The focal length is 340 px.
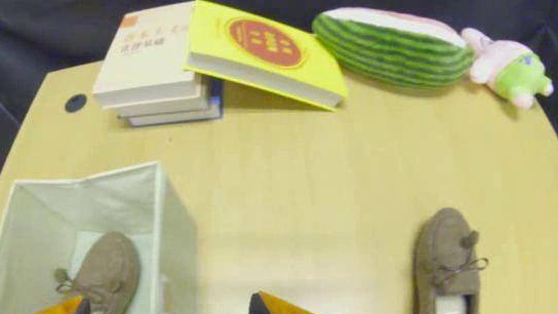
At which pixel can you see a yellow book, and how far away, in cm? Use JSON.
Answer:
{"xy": [265, 51], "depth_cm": 50.9}

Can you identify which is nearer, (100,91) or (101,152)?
(100,91)

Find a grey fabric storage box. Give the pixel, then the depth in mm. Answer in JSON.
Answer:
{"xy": [172, 246], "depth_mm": 299}

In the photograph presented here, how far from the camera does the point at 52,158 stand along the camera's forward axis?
532mm

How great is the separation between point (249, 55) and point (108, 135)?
0.309 m

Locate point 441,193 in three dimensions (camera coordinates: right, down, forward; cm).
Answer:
(24.7, 5.4, 45.6)

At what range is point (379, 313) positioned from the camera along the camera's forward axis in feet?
1.206

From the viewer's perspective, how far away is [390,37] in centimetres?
48.5

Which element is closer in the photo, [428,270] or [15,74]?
[428,270]

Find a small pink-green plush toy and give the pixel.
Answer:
(511, 67)

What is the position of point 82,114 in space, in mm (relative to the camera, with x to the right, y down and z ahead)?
(-393, -108, 598)

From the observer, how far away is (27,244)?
0.980ft

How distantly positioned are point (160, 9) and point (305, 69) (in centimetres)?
34.0

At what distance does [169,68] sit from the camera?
47.5 centimetres

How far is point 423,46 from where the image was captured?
47.6cm

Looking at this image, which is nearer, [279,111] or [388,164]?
[388,164]

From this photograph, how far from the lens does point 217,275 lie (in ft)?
1.330

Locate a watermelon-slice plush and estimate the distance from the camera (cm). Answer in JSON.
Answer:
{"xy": [393, 46], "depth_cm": 49.3}

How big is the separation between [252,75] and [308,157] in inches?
6.29

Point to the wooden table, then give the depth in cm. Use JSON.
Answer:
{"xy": [321, 174], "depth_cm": 48.9}

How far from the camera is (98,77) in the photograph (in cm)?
47.7

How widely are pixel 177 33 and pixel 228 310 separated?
0.508 meters
